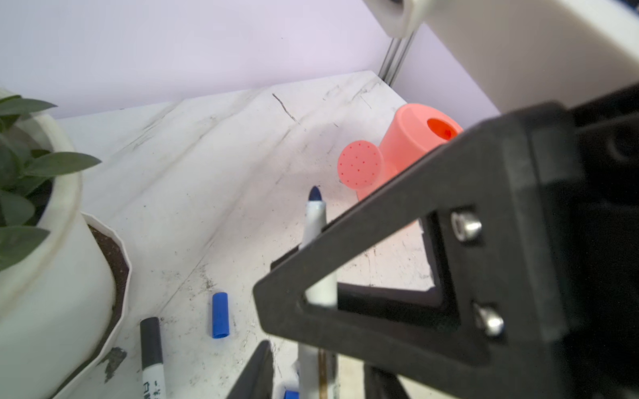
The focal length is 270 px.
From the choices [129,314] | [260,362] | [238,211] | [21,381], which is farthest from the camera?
[238,211]

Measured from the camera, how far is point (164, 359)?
216mm

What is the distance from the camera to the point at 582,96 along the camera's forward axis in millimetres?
66

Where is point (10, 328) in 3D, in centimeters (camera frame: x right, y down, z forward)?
(-13.6, 5.3, 11.9)

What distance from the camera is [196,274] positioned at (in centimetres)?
26.1

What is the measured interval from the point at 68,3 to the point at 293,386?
1.309ft

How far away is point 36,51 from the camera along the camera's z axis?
10.89 inches

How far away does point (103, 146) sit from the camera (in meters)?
0.316

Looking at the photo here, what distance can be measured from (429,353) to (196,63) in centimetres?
42.6

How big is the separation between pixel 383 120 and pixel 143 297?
1.465ft

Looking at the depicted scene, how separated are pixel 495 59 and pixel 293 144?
0.340m

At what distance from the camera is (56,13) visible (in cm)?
26.7

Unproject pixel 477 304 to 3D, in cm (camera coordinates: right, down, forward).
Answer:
(3.7, 2.3, 6.3)

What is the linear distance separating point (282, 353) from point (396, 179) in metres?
0.223

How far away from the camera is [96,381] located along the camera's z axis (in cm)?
19.8

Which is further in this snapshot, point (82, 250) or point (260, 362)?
point (82, 250)

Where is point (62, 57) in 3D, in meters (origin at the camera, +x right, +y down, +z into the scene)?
(-0.273, -0.142, 0.291)

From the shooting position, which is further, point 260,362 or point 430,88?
point 430,88

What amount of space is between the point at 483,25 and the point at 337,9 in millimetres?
460

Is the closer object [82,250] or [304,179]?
[82,250]

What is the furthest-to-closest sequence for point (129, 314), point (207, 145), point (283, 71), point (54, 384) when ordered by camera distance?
point (283, 71) → point (207, 145) → point (129, 314) → point (54, 384)

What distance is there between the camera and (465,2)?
0.078m

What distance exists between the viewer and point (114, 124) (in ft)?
1.110
